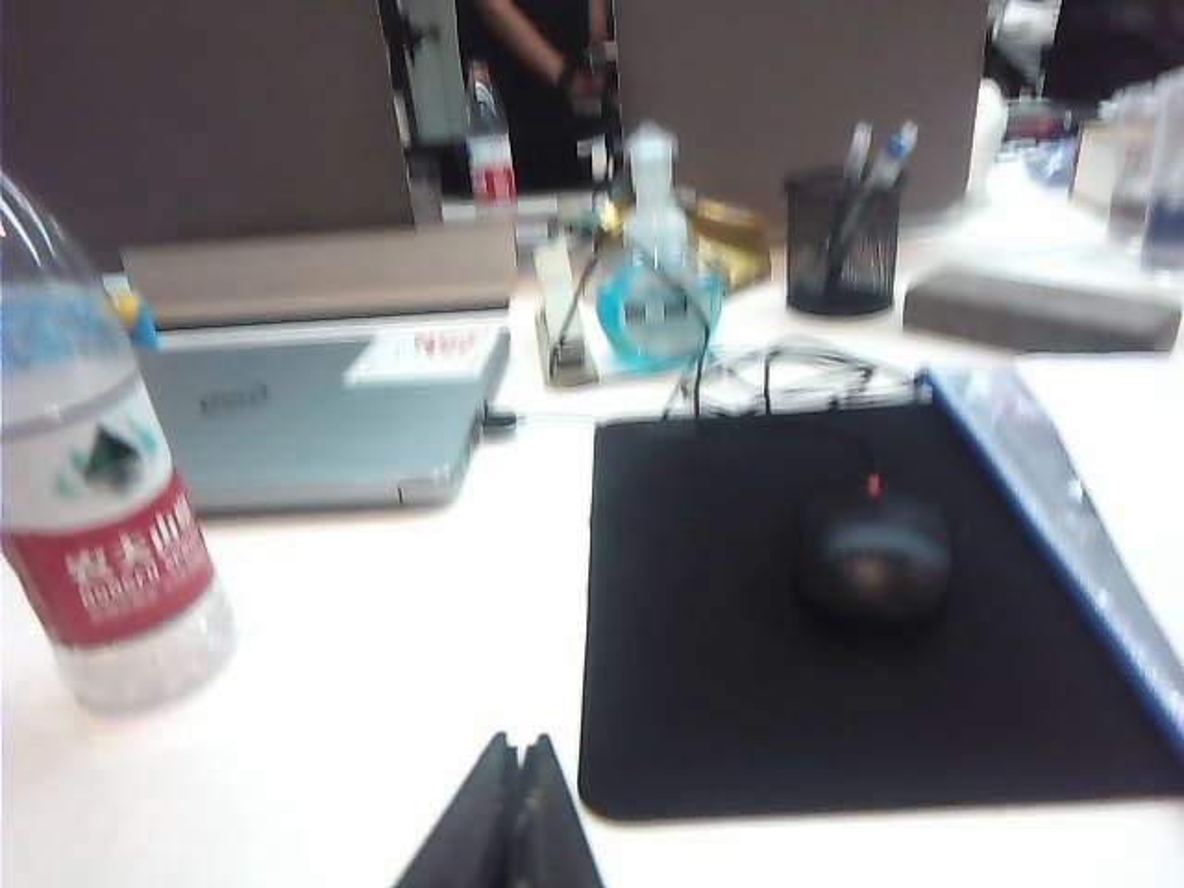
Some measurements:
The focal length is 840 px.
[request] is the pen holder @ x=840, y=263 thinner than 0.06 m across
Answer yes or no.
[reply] No.
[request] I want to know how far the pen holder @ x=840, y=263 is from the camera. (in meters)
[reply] 0.622 m.
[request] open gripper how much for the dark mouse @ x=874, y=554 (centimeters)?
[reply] 5.8 cm.
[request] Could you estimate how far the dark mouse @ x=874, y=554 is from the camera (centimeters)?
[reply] 32.6 cm.
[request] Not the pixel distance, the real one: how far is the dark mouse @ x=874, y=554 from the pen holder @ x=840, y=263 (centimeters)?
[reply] 35.1 cm.
